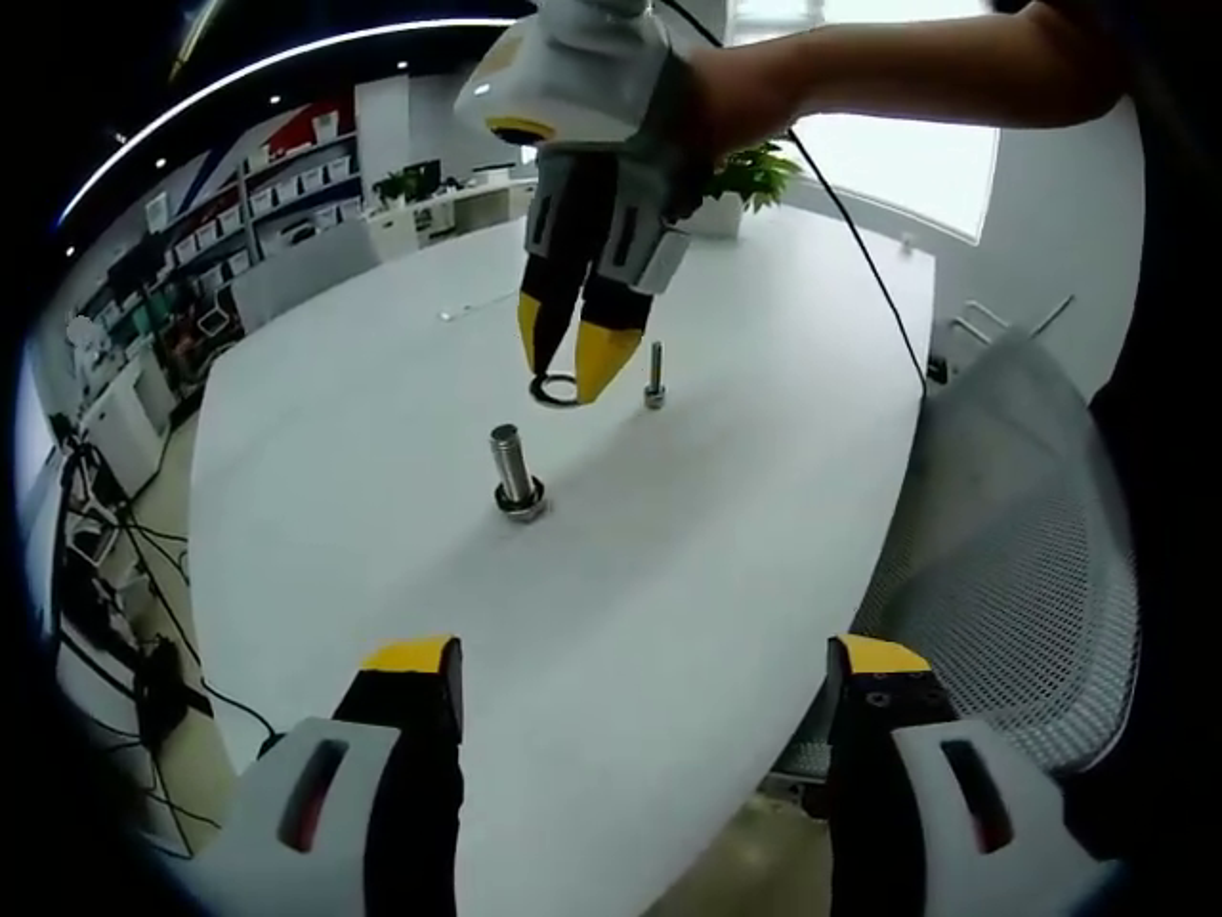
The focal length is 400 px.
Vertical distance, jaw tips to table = 3.7 in
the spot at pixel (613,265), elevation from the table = 6.4 in
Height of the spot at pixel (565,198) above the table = 7.5 in
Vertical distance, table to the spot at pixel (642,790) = 0.0 in
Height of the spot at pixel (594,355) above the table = 4.8 in
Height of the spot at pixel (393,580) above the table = 0.0 in
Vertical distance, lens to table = 8.5 in
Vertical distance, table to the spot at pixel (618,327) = 5.4 in
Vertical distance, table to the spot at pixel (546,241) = 6.6 in
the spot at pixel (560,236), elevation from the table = 6.7 in
